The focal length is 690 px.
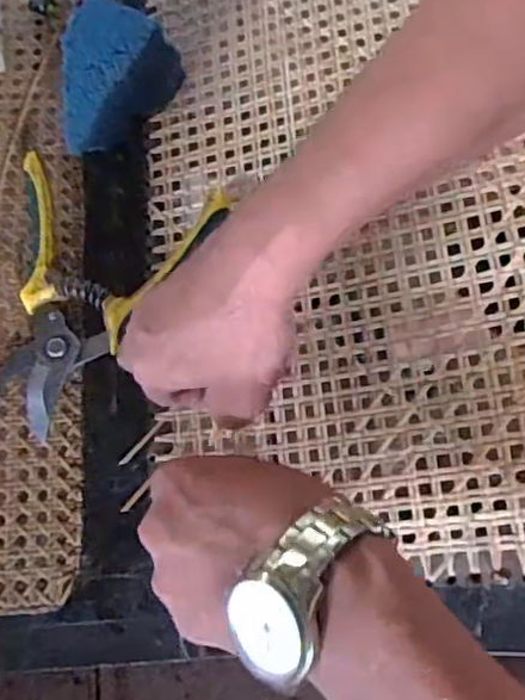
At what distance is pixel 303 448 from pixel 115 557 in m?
0.127

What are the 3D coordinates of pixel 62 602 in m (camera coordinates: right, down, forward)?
(-0.113, 0.143, 0.395)

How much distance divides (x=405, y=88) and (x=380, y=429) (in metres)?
0.189

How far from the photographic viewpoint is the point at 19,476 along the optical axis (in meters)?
0.412

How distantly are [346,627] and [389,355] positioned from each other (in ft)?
0.581

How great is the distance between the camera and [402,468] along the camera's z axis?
15.03 inches

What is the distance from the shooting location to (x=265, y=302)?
301 millimetres

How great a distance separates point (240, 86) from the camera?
471 millimetres

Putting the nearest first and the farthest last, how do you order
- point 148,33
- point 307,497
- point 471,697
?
1. point 471,697
2. point 307,497
3. point 148,33

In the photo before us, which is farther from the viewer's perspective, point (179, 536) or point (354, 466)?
point (354, 466)

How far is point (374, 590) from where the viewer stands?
0.845 ft

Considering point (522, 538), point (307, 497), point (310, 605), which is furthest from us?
point (522, 538)

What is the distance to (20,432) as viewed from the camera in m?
0.419

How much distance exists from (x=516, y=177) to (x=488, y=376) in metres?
0.113

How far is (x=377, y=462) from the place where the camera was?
0.389 meters

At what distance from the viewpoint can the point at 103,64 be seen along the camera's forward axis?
1.446ft

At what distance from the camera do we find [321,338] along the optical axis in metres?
0.412

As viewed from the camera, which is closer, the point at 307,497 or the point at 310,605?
the point at 310,605

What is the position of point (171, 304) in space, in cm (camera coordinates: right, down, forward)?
(-4.3, -2.1, 32.4)

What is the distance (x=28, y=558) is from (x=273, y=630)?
0.191 metres

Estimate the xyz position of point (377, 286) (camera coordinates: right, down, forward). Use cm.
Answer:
(6.7, -3.7, 40.5)

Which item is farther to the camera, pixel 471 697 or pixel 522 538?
pixel 522 538

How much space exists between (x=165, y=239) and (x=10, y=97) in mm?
156
